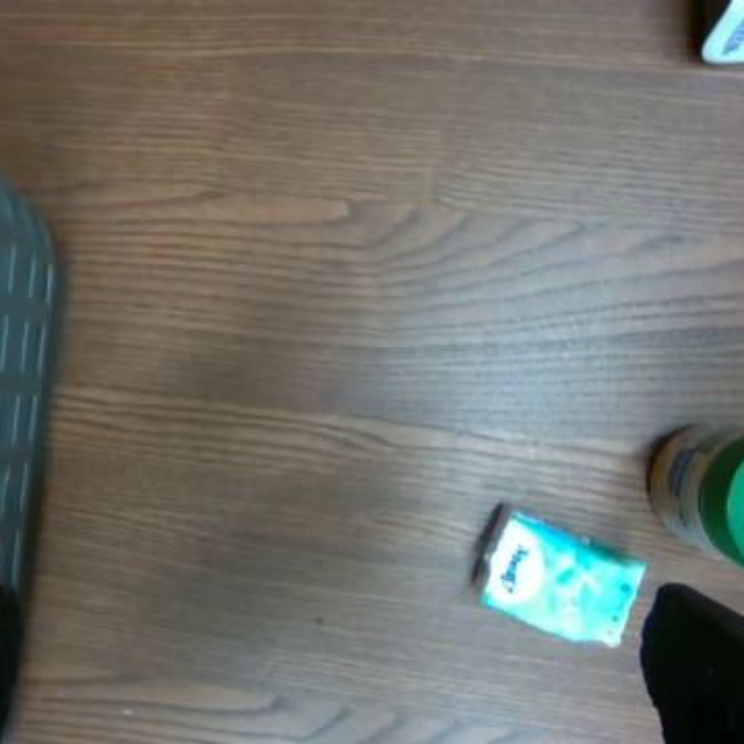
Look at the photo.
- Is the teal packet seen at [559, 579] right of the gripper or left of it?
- Right, as far as I can tell.
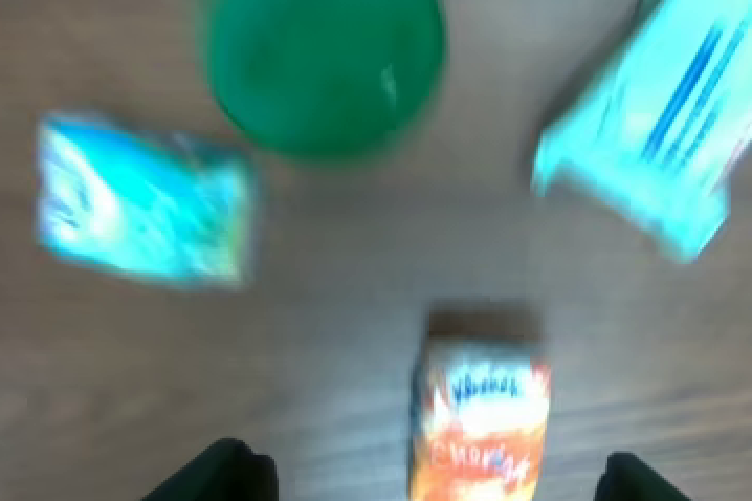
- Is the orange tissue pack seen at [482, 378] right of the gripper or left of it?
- Right, as far as I can tell.
